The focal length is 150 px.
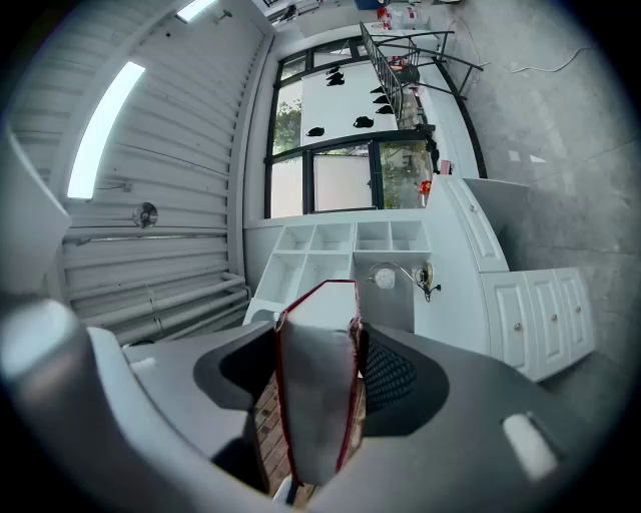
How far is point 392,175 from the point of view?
63.24 inches

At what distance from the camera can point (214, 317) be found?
4.133ft

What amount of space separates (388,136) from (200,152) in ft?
7.264

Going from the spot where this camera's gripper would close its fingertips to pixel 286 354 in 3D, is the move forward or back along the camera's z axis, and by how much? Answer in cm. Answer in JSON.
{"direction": "back", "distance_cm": 2.8}

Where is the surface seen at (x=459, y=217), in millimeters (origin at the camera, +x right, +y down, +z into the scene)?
(589, -143, 506)

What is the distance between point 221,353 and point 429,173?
6.976 ft

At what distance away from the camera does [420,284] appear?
88.6 centimetres

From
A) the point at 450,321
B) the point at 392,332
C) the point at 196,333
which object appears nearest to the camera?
the point at 392,332

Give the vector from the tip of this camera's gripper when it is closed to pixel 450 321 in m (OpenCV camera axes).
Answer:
(0.576, 0.255, 0.407)

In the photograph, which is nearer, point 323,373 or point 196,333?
point 323,373

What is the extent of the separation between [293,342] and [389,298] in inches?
57.16

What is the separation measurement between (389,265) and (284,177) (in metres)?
1.831

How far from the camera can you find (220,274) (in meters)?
1.759

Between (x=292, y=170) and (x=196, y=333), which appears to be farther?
(x=292, y=170)

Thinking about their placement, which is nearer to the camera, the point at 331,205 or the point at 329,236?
the point at 329,236

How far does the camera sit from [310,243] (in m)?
1.149

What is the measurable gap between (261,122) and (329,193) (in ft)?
5.277

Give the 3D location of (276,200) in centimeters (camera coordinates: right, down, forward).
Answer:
(-64.6, -73.8, 210.4)

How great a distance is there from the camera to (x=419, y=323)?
0.807m

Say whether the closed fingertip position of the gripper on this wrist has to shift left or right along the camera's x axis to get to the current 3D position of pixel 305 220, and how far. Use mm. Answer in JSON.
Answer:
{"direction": "left", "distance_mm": 146}

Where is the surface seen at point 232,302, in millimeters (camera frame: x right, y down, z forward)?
(-985, 566, 1505)

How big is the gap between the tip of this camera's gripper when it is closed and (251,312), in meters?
1.019

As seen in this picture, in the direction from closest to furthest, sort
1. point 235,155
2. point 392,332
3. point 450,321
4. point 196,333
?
1. point 392,332
2. point 450,321
3. point 196,333
4. point 235,155

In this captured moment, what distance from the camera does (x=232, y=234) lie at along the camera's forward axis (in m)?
1.792

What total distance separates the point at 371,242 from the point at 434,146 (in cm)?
130.8

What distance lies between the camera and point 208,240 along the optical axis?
161.0 cm

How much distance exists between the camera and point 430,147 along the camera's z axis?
48.99 inches
